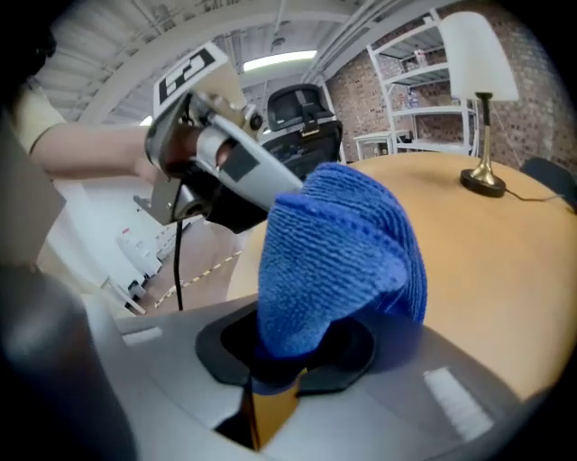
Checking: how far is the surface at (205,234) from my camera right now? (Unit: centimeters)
Somewhere near 284.2 centimeters.

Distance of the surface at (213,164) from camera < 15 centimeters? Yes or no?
Yes.

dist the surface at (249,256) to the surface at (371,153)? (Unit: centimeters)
315.6 centimeters or so.

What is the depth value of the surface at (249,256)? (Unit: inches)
The camera is 10.5 inches from the surface at (249,256).

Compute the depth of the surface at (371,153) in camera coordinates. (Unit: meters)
It's roughly 2.359 meters from the lens.

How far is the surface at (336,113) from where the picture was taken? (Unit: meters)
It's 2.736 meters away.

